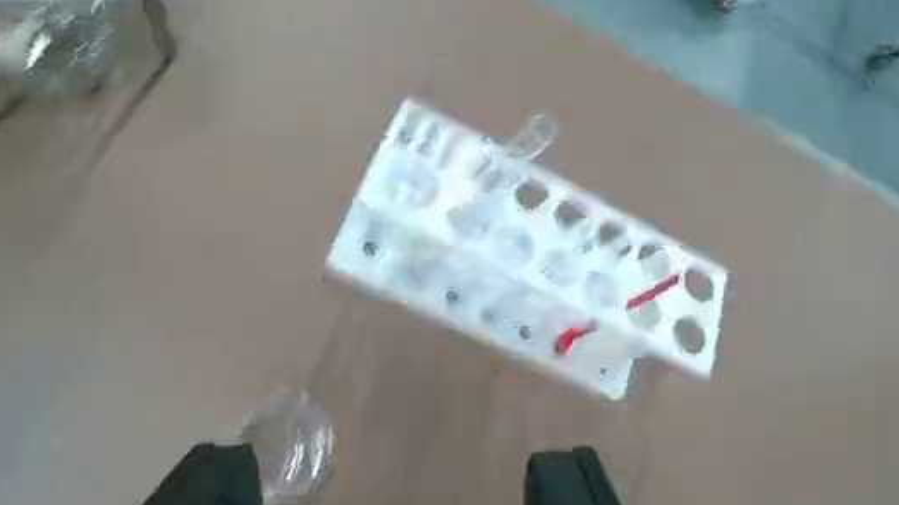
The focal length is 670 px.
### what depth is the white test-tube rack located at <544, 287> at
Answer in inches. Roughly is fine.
In this image, the depth of the white test-tube rack located at <544, 287> is roughly 14 inches.

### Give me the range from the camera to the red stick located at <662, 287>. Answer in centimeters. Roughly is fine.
The camera sees the red stick located at <662, 287> at a depth of 34 centimeters.

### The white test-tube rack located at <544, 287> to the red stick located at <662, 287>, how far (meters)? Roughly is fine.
Measured point to point, the white test-tube rack located at <544, 287> and the red stick located at <662, 287> are 0.06 meters apart.

